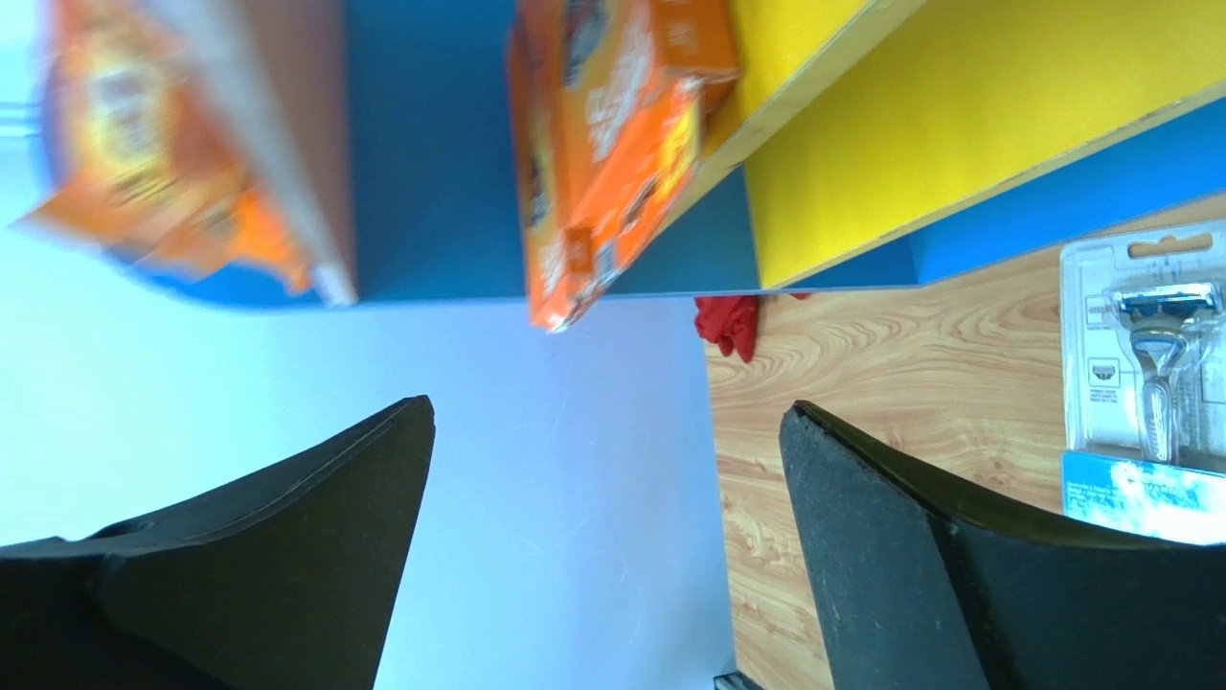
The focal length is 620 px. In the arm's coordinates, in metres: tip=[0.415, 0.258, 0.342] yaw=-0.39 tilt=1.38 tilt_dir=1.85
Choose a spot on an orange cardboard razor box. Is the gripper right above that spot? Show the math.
Orange cardboard razor box: pixel (624, 73)
Where the gripper would land: (1134, 389)
Error right in the picture ≈ -0.039 m
Error up in the picture ≈ 0.101 m
Picture right, in the arm's axes = (cos(yaw), sin(yaw)) = (cos(-0.39), sin(-0.39)) = (0.925, -0.380)
Picture up, in the arm's axes = (-sin(yaw), cos(yaw)) = (0.380, 0.925)
Move = error right · picture right + error up · picture up = -0.039 · (0.925, -0.380) + 0.101 · (0.380, 0.925) = (0.002, 0.108) m
Goal = tip + move = (0.415, 0.258) + (0.002, 0.108) = (0.417, 0.366) m
Distance to move = √(0.002² + 0.108²) = 0.108 m
Lined up (within 0.02 m)? 0.108 ≥ 0.02, so no
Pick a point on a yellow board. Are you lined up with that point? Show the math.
Yellow board: pixel (1002, 87)
Where the gripper would land: (1134, 389)
Error right in the picture ≈ -0.042 m
Error up in the picture ≈ 0.115 m
Picture right, in the arm's axes = (cos(yaw), sin(yaw)) = (cos(-0.39), sin(-0.39)) = (0.925, -0.380)
Picture up, in the arm's axes = (-sin(yaw), cos(yaw)) = (0.380, 0.925)
Move = error right · picture right + error up · picture up = -0.042 · (0.925, -0.380) + 0.115 · (0.380, 0.925) = (0.005, 0.122) m
Goal = tip + move = (0.415, 0.258) + (0.005, 0.122) = (0.420, 0.380) m
Distance to move = √(0.005² + 0.122²) = 0.122 m
Lined up (within 0.02 m)? 0.122 ≥ 0.02, so no
